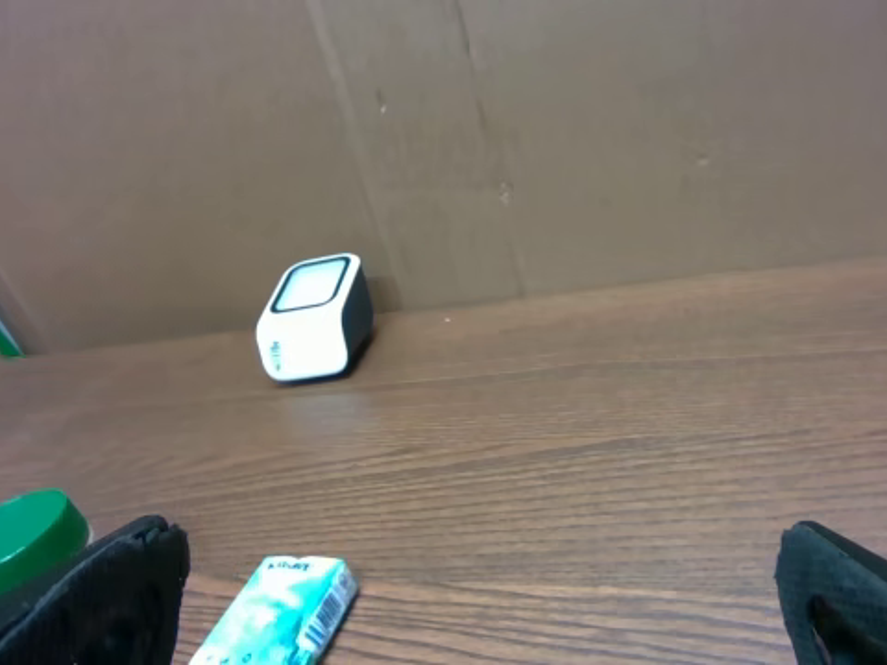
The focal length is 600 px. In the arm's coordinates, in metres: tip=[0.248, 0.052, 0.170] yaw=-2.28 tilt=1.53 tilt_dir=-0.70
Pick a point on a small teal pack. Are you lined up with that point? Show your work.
Small teal pack: at (274, 628)
Spot straight below the gripper: below the image
Error right in the image ≈ -0.147 m
Error up in the image ≈ 0.123 m
Image right, in the arm's axes = (cos(yaw), sin(yaw)) = (cos(-2.28), sin(-2.28)) = (-0.651, -0.759)
Image up, in the arm's axes = (-sin(yaw), cos(yaw)) = (0.759, -0.651)
Move = error right * image right + error up * image up = -0.147 * (-0.651, -0.759) + 0.123 * (0.759, -0.651) = (0.189, 0.031) m
Target = tip + move = (0.248, 0.052) + (0.189, 0.031) = (0.437, 0.083) m
Distance to move = sqrt(0.189^2 + 0.031^2) = 0.192 m
Lined up (within 0.02 m)? 0.192 >= 0.02, so no
